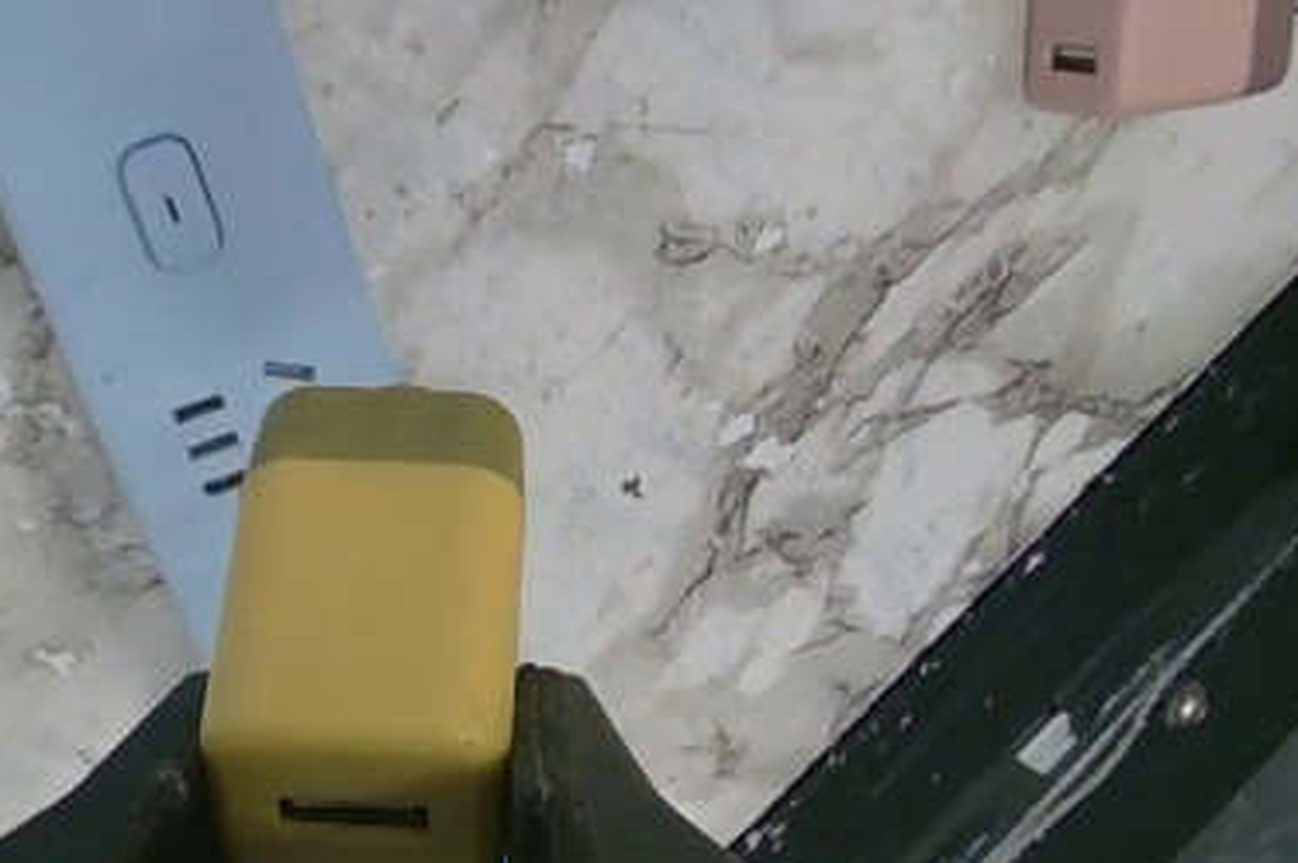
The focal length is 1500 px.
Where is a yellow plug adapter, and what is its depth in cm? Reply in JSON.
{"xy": [353, 737], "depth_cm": 12.0}
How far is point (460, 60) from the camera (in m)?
0.249
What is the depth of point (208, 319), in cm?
21.5
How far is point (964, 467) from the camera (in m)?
0.330
